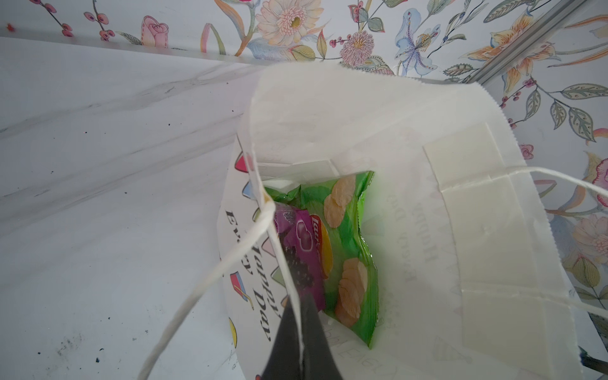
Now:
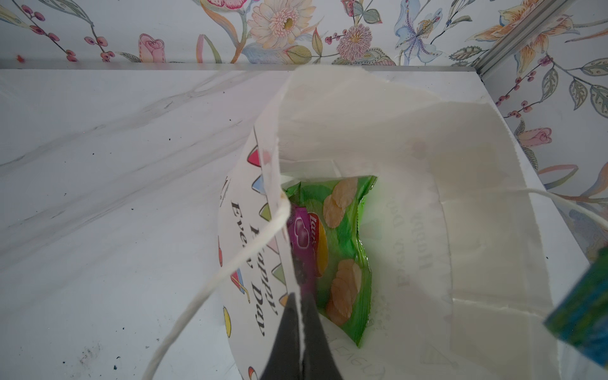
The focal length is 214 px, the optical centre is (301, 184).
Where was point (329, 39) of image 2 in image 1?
[333, 42]
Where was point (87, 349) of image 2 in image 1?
[67, 340]
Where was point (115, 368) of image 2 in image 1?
[97, 360]
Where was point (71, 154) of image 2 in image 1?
[61, 131]
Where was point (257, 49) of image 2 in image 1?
[262, 44]
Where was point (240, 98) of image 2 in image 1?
[243, 91]
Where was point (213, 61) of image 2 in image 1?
[217, 52]
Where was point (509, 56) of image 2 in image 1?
[498, 76]
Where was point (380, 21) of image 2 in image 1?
[383, 30]
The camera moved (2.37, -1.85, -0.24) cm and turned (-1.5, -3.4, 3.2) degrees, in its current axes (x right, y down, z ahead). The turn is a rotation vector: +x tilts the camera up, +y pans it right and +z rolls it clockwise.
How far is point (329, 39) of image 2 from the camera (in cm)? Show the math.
In image 1: (333, 42)
Lens distortion: small, but non-square pixels can throw off triangulation
Estimated depth ≈ 50.7 cm
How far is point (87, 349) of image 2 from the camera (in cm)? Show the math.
In image 1: (67, 340)
Lens distortion: small, but non-square pixels can throw off triangulation
Estimated depth ≈ 26.5 cm
